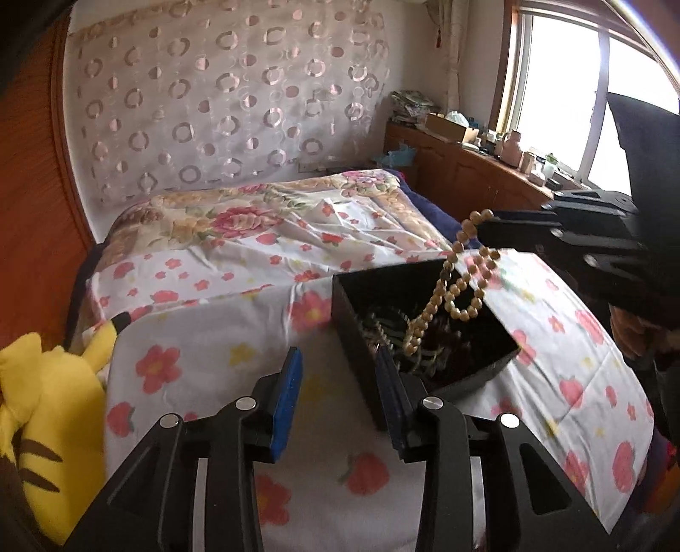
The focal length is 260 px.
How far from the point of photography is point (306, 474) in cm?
15.6

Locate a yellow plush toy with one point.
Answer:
(47,408)

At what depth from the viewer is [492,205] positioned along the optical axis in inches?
51.62

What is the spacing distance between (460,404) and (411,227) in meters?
0.84

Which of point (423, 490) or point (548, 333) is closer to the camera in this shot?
point (423, 490)

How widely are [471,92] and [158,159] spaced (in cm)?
238.3

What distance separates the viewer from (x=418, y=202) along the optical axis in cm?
114.9

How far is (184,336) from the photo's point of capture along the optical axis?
0.759 feet

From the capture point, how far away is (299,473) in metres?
0.16

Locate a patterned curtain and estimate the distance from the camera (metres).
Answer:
[213, 106], 1.267 metres

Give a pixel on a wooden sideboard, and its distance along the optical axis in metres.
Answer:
(468, 170), 1.387 metres

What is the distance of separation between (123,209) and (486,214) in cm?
216.1

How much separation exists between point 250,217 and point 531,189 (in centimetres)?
139.1

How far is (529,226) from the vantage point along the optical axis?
0.377 ft

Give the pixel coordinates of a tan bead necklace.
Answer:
[451, 293]

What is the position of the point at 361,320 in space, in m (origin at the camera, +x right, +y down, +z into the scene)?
(0.021, 0.030, 0.245)

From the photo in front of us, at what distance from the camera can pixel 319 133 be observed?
173.2cm

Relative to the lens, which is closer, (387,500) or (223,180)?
(387,500)

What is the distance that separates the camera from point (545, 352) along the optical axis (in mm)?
247

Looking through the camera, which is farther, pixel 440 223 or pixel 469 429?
pixel 440 223

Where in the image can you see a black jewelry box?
(358, 336)

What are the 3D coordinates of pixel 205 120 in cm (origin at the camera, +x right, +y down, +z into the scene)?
(-89.3, -112.4, 130.6)
